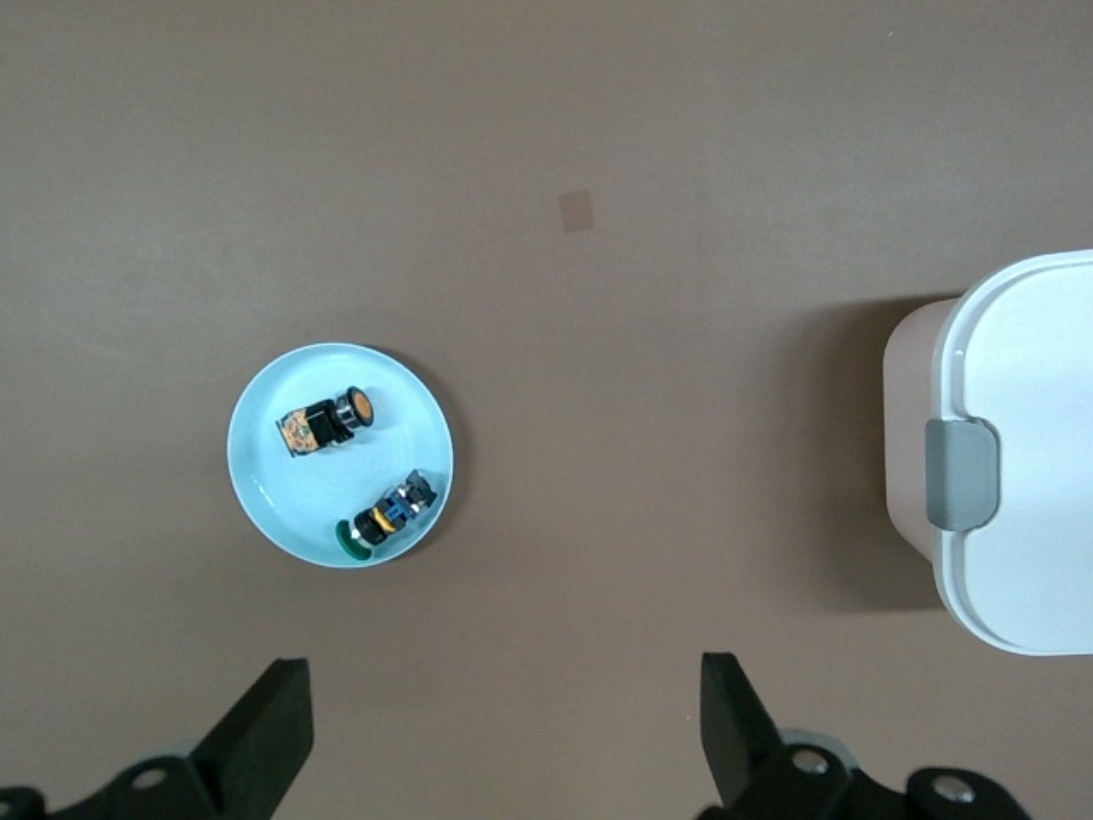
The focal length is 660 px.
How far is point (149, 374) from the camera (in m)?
0.55
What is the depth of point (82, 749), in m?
0.60
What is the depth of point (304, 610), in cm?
57.0
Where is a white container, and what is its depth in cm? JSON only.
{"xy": [987, 368], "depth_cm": 36.7}
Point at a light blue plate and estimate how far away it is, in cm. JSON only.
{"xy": [294, 499], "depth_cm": 55.4}
